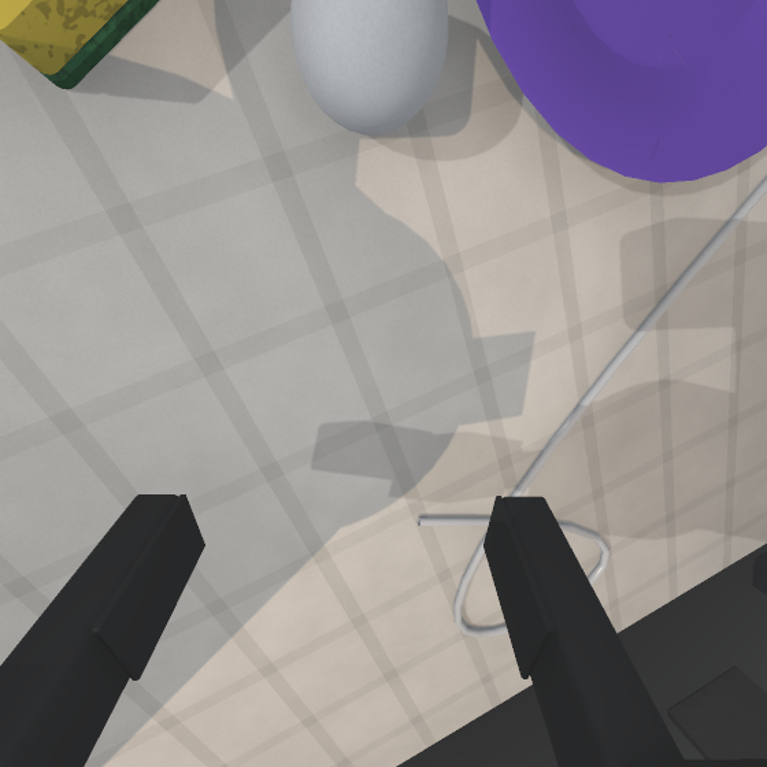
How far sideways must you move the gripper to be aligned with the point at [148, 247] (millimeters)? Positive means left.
61
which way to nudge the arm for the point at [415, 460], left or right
right
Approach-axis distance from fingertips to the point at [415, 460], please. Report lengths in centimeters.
5.3
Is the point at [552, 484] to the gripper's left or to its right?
right
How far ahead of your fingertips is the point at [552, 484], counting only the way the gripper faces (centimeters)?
6.6
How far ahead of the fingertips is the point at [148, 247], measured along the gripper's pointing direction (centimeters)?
5.0
